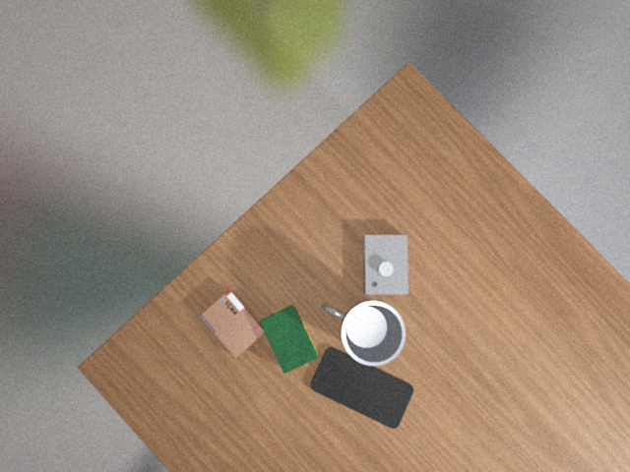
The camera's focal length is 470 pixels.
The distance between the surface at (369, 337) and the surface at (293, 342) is 128 millimetres.
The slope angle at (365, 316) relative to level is 0°.
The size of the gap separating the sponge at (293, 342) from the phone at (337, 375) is 9 millimetres.
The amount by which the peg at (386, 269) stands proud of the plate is 10 millimetres.
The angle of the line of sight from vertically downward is 5°.
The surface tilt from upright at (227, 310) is 90°.
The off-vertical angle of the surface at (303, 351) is 90°.
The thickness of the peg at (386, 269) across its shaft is 24 millimetres.
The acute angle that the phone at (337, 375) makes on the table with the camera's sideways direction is 25°.
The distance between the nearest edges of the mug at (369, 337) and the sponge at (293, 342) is 40 millimetres.
